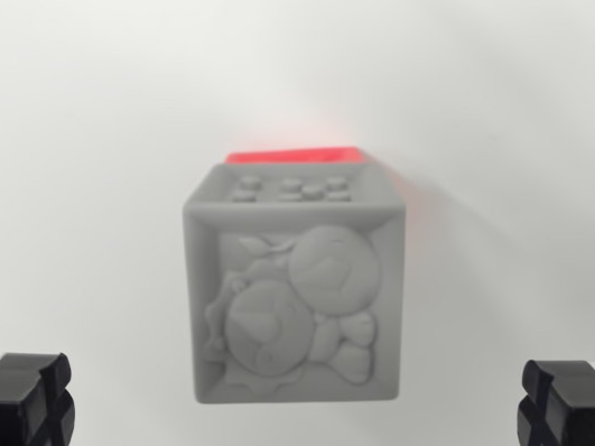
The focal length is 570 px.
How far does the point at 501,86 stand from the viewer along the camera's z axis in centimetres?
23.3

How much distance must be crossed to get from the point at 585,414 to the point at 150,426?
0.234 meters

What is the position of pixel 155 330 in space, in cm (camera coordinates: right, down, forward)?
(-6.6, 5.0, 26.5)

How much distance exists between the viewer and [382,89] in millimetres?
234

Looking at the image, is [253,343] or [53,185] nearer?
[253,343]

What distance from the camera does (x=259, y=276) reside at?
0.144 meters

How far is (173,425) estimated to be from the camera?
0.915 feet

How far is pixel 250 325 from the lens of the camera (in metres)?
0.146

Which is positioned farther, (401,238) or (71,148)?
(71,148)

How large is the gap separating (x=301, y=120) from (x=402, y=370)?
12.7cm

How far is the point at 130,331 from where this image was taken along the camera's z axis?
0.871 feet

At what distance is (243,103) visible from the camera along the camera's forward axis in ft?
0.774

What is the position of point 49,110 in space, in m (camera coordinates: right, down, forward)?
(-0.102, -0.047, 0.238)

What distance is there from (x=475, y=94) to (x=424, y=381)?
135 millimetres

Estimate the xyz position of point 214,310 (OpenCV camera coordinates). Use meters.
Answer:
(-0.021, 0.022, 0.145)

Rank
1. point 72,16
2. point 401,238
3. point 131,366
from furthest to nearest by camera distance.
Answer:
point 131,366 → point 72,16 → point 401,238

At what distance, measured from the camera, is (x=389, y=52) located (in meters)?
0.230

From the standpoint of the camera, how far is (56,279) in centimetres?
25.9

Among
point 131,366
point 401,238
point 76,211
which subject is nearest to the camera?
point 401,238

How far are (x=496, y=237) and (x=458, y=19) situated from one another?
3.70 inches

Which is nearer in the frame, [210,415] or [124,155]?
[124,155]

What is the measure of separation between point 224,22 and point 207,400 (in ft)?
0.487

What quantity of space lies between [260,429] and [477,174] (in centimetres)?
15.9
